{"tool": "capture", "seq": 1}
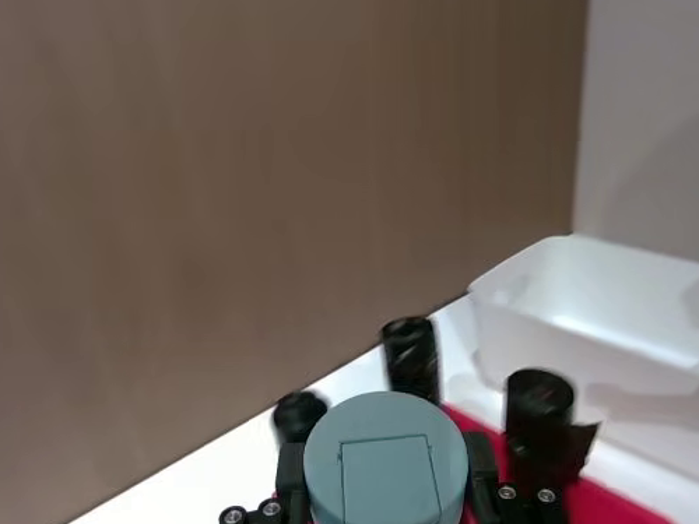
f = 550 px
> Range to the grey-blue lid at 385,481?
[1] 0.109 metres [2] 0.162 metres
2
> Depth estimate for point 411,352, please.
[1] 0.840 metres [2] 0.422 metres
2
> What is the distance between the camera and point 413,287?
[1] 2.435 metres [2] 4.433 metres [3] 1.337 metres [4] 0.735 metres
4
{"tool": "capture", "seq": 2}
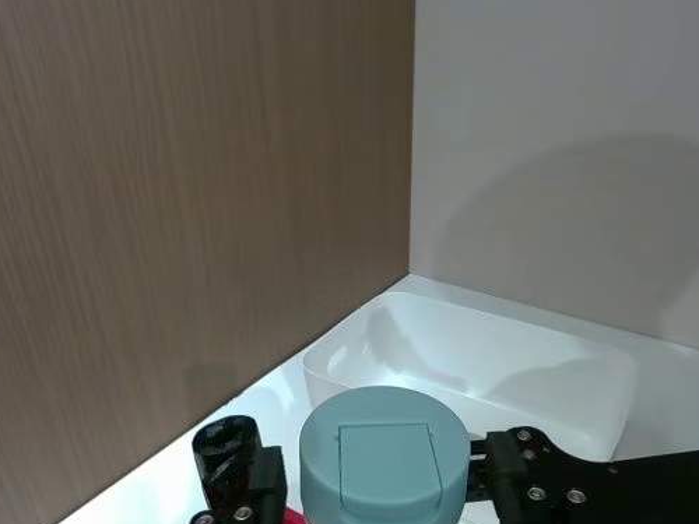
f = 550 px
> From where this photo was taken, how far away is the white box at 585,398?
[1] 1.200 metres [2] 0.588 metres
2
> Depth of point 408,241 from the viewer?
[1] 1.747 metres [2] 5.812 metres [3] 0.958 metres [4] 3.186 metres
3
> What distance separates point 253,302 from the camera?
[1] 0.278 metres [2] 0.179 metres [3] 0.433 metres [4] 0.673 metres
4
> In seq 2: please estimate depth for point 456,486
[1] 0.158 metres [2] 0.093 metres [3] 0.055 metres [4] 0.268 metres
1
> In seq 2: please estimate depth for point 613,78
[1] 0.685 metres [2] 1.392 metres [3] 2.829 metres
1
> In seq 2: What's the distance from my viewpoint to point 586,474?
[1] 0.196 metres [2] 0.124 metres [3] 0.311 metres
1
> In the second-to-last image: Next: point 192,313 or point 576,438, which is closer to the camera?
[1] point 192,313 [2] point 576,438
2
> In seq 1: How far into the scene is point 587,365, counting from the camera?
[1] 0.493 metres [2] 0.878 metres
1
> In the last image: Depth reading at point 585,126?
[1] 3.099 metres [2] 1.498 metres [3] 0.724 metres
3
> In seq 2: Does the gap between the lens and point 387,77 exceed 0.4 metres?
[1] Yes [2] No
1
